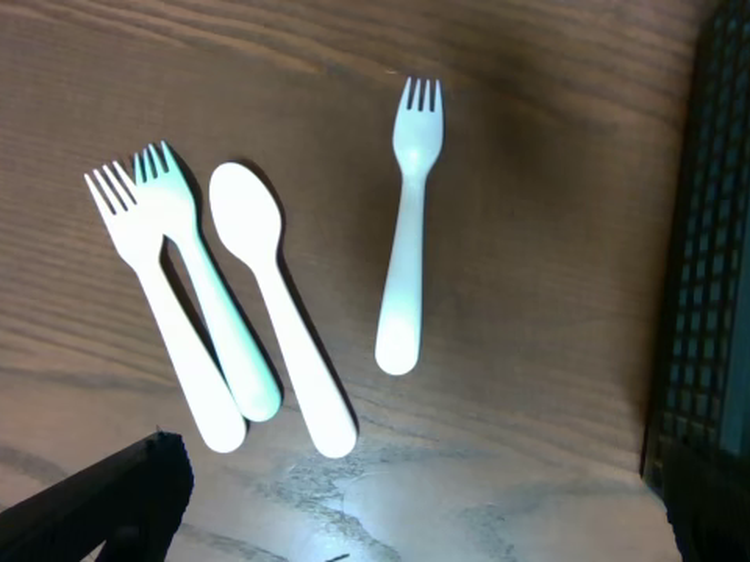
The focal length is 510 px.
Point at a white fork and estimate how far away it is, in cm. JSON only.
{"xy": [419, 125], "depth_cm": 26.8}
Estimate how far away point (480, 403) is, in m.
0.263
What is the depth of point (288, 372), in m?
0.262
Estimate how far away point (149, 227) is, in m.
0.263
